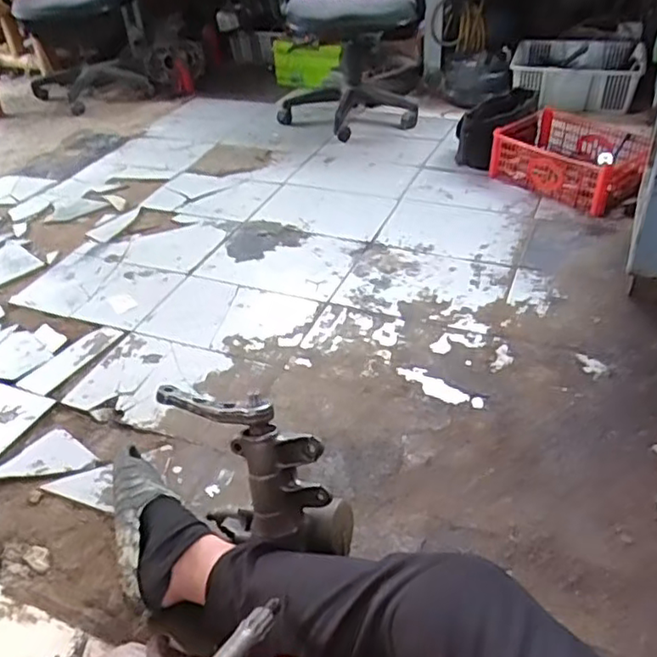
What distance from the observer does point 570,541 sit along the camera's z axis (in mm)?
960

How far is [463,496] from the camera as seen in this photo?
1.05 meters

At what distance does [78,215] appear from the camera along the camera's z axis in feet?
5.89

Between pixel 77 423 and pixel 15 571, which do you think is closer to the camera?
pixel 15 571

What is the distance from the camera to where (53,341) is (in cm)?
140.9

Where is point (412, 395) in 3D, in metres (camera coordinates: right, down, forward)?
(0.163, 0.130, 1.241)

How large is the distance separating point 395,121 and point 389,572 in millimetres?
1579

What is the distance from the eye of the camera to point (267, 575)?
0.80m

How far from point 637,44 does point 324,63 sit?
103.3 cm

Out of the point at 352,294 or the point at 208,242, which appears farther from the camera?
the point at 208,242

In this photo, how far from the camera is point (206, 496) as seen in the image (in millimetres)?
1094

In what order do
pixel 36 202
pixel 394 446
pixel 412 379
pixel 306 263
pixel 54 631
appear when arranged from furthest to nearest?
pixel 36 202 > pixel 306 263 > pixel 412 379 > pixel 394 446 > pixel 54 631

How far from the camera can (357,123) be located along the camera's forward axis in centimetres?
199.4

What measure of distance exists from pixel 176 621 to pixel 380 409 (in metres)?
0.52

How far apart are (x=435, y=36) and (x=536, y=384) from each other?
137.9 cm

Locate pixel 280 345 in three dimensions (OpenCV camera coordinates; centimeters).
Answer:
(-10.4, 3.6, 138.1)

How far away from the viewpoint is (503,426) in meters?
1.14

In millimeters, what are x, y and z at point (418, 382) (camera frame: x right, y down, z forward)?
(179, 106, 1260)

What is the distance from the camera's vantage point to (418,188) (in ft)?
5.75

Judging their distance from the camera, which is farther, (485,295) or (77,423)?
(485,295)

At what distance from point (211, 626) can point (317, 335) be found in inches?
26.46

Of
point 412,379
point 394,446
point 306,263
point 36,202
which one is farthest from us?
point 36,202

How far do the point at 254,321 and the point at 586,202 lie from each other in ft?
2.67
